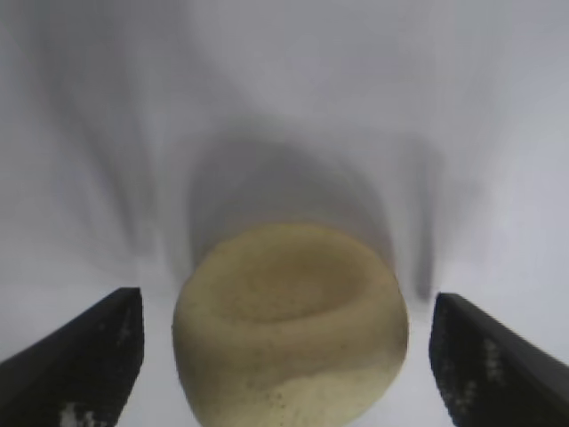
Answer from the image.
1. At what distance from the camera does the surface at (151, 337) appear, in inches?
6.0 inches
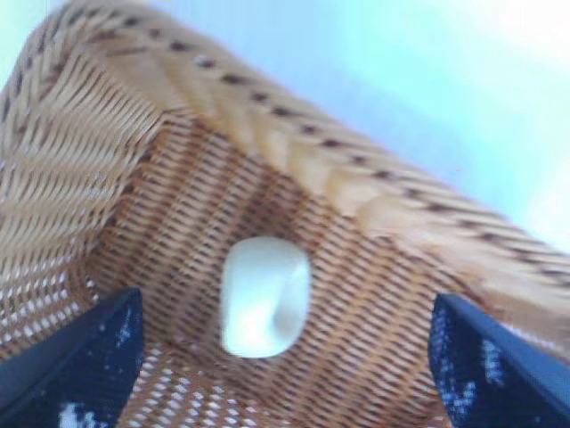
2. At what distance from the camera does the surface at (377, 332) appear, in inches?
11.7 inches
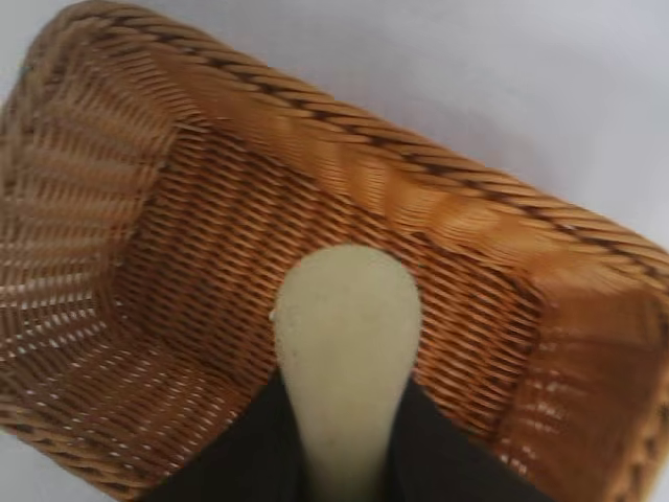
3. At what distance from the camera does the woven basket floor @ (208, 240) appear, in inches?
10.3 inches
